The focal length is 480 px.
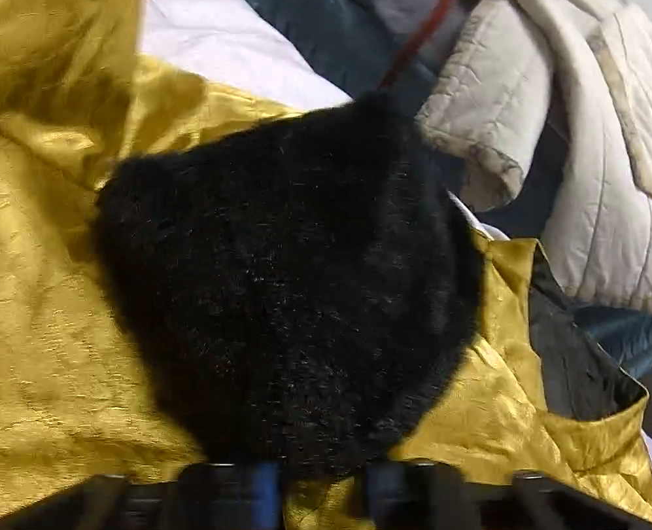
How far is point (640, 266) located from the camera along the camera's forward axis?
17.40 inches

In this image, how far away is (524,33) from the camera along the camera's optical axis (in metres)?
0.486

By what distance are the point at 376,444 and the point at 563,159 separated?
440mm

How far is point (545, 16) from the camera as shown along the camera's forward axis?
0.477 m

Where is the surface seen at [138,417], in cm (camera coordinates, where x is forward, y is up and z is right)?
(11.8, -3.9, -4.9)

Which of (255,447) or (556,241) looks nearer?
(255,447)

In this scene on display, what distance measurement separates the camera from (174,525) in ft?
0.222

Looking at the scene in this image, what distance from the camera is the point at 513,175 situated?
462 millimetres

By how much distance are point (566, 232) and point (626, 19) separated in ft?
1.220

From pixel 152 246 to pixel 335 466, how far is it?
6.6cm

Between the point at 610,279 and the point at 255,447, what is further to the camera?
the point at 610,279

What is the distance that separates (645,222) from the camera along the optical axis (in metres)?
0.441

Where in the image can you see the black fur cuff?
[291, 304]

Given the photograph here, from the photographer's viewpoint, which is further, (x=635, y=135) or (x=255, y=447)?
(x=635, y=135)

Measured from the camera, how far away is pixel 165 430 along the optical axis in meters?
0.117

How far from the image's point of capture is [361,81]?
0.643 meters

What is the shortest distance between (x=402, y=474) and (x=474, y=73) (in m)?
0.492

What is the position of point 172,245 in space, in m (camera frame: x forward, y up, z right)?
(0.114, 0.005, -0.036)
